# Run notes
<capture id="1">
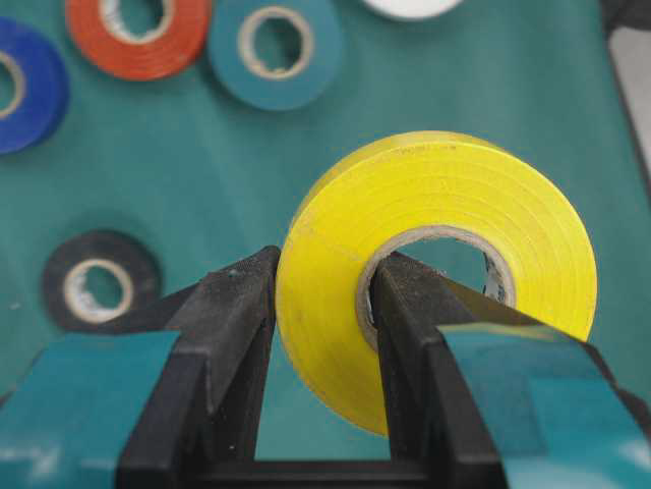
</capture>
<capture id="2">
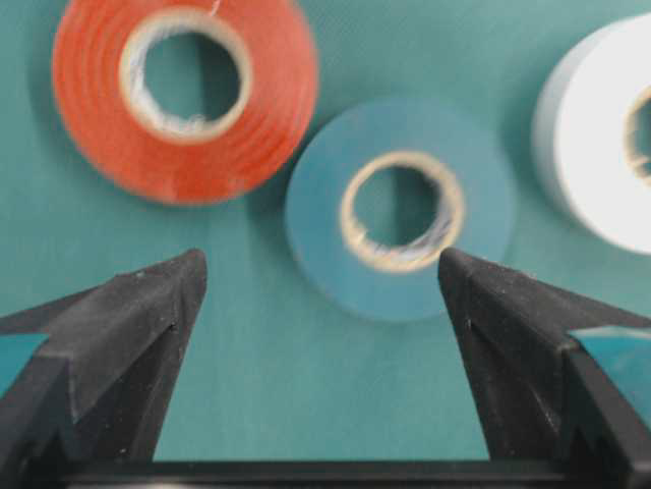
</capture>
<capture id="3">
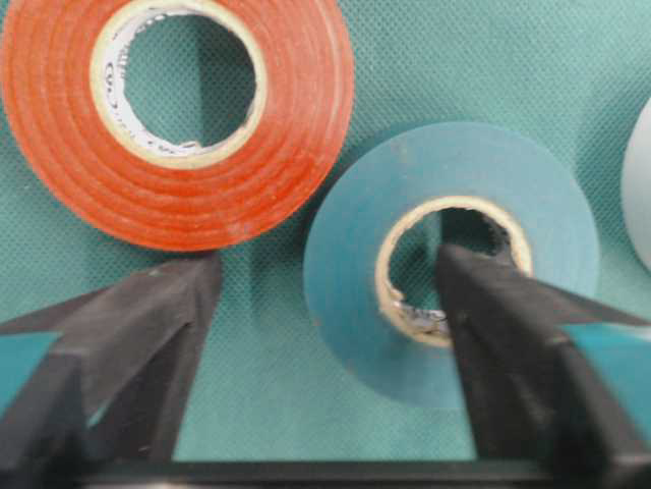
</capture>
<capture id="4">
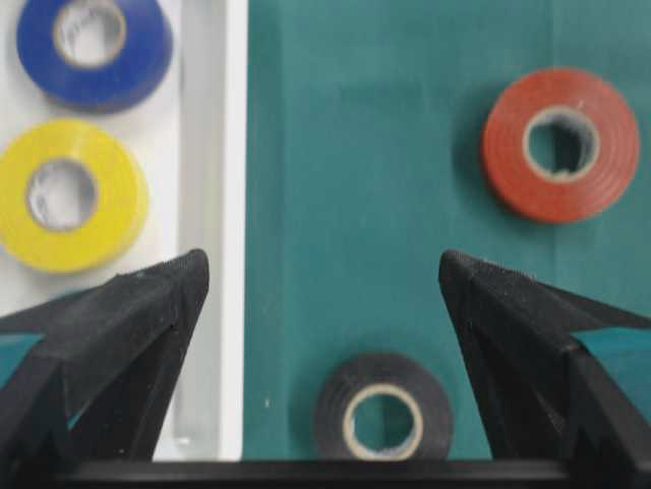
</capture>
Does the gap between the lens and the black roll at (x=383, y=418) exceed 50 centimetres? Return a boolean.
False

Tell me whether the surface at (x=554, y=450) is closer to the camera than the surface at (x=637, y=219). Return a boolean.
True

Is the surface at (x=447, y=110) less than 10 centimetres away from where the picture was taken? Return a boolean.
False

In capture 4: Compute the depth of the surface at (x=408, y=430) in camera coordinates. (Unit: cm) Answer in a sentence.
The surface at (x=408, y=430) sits about 32.0 centimetres away.

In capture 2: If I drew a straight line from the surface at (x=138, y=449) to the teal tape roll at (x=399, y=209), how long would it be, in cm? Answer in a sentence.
I get 12.2 centimetres.

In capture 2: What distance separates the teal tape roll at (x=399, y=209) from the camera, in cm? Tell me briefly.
Somewhere near 21.7 centimetres.

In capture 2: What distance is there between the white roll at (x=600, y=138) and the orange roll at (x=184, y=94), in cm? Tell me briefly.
~13.0 centimetres

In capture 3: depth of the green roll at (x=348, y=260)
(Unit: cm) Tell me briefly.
Approximately 15.0 centimetres.

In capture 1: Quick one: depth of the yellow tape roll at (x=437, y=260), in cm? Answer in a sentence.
That's 38.6 centimetres.

